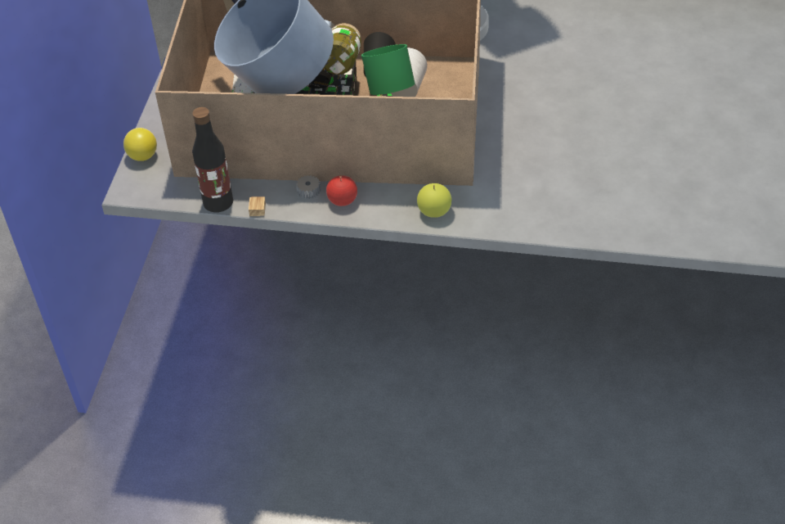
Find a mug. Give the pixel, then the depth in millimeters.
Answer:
(388, 70), 2380 millimeters

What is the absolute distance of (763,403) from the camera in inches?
117.60

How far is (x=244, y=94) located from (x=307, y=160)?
19.5 centimetres

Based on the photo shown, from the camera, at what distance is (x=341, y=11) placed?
8.769 ft

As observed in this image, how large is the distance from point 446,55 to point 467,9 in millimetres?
130

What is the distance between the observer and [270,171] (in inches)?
98.02

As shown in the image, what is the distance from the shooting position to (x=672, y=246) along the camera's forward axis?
2348mm

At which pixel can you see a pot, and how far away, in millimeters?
[262,32], 2485 millimeters

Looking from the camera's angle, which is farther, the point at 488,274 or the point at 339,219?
the point at 488,274

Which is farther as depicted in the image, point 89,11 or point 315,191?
point 89,11

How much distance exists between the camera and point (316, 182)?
2467mm

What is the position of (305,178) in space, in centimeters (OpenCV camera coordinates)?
(-17.2, -16.4, 247.6)

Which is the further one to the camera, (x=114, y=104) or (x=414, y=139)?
(x=114, y=104)

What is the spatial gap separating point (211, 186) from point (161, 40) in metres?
1.747

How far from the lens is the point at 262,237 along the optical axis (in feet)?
11.187

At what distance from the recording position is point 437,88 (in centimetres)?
267.3

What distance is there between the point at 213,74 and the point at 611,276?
3.902 ft

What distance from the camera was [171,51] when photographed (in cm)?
244.8

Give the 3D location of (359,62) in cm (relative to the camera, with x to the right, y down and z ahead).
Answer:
(-7.2, -43.5, 273.9)
